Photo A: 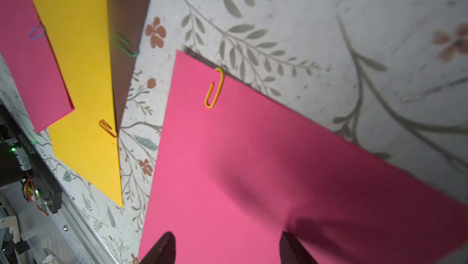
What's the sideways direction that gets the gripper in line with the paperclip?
left
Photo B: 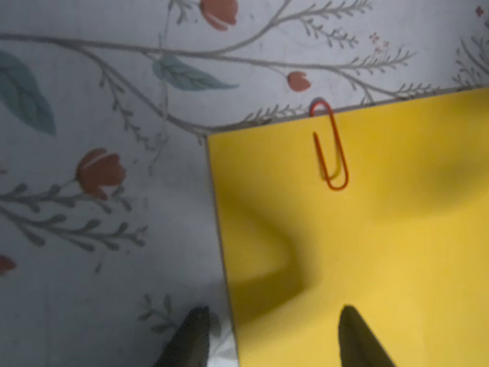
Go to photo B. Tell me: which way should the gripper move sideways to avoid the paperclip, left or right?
left
